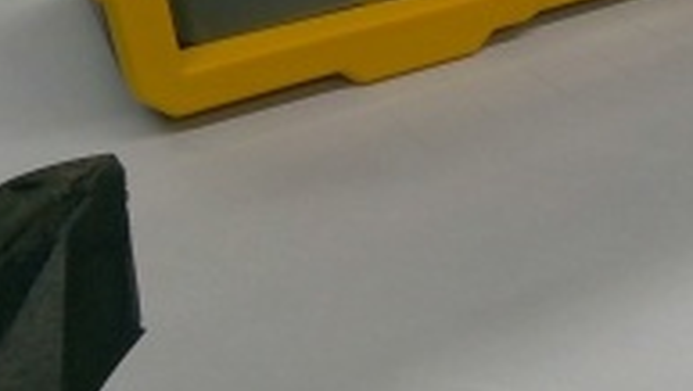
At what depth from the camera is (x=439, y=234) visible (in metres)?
0.224

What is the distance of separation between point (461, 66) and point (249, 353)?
151 mm

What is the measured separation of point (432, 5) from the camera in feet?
0.937

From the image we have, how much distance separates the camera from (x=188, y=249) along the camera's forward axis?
0.227 metres

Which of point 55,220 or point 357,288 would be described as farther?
point 357,288

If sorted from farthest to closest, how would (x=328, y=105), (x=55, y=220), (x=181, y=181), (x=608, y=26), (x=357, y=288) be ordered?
1. (x=608, y=26)
2. (x=328, y=105)
3. (x=181, y=181)
4. (x=357, y=288)
5. (x=55, y=220)

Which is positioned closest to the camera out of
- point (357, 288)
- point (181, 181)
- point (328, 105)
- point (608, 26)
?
point (357, 288)

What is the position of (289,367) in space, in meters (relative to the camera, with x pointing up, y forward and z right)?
(-0.041, 0.192, -0.013)

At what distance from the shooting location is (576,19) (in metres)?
0.322

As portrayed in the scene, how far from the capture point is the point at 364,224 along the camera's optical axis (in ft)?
0.756

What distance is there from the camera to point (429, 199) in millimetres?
237

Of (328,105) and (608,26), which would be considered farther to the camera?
(608,26)

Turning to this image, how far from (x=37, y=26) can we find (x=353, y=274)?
212 mm

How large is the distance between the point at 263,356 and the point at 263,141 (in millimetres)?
93

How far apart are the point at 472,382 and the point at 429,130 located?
10.6 cm

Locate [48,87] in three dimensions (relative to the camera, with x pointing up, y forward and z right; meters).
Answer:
(0.041, 0.306, -0.111)

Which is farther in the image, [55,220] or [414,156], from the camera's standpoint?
[414,156]

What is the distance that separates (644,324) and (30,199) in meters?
0.155

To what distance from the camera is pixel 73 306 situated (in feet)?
0.270

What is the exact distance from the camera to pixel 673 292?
199 mm

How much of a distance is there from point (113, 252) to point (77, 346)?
11mm

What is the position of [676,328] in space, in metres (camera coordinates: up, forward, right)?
(-0.033, 0.189, 0.083)

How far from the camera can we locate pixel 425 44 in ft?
0.957
